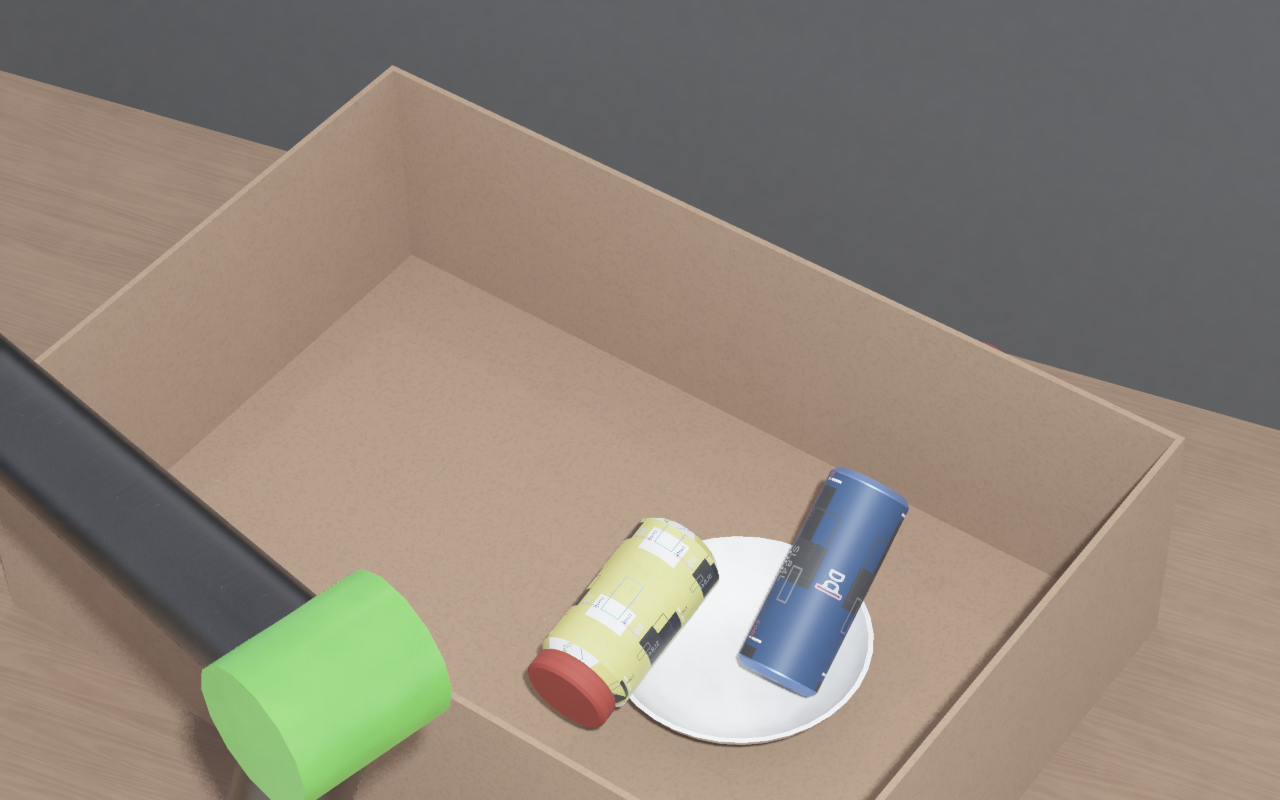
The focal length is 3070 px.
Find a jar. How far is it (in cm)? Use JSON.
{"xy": [624, 621], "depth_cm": 180.0}
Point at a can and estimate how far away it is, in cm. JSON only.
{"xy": [824, 581], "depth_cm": 183.9}
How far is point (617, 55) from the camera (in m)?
2.417
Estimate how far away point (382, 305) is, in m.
2.131
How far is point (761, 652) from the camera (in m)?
1.839
